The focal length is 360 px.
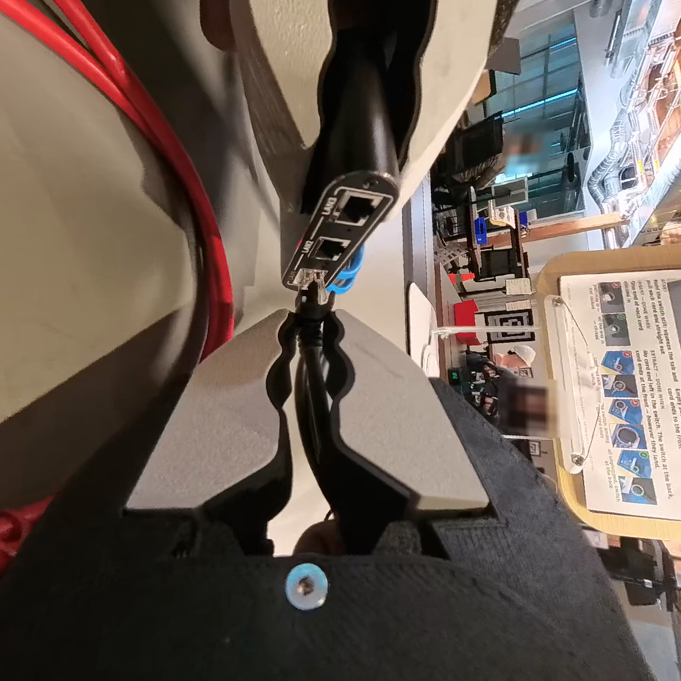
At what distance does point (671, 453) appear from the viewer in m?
0.42

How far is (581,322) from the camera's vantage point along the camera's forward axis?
18.72 inches

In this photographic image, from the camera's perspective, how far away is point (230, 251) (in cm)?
16.1

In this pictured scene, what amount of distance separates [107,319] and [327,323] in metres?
0.07

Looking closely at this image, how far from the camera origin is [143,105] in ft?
0.37

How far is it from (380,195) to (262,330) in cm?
5.3

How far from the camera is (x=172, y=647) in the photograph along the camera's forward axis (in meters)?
0.04

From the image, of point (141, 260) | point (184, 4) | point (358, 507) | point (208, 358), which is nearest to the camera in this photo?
point (358, 507)

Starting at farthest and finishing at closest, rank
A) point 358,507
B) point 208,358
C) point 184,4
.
1. point 184,4
2. point 208,358
3. point 358,507

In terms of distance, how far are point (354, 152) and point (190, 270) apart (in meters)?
0.08

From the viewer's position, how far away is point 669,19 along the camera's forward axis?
480.1 cm

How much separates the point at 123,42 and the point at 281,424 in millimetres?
142

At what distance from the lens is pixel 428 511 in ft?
0.21

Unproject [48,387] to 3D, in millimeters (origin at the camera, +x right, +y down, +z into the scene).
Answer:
(-78, 12, 90)

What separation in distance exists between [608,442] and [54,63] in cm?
55.2

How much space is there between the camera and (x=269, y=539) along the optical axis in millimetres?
169

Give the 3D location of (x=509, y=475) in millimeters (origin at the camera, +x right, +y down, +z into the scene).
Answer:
(32, 26, 72)

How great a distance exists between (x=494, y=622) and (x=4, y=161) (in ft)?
0.45

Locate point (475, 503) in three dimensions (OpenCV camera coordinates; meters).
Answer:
(0.024, 0.029, 0.067)

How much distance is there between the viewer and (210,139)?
155mm

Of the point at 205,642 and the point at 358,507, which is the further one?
the point at 358,507

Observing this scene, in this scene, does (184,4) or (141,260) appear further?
(184,4)

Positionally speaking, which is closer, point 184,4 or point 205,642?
point 205,642
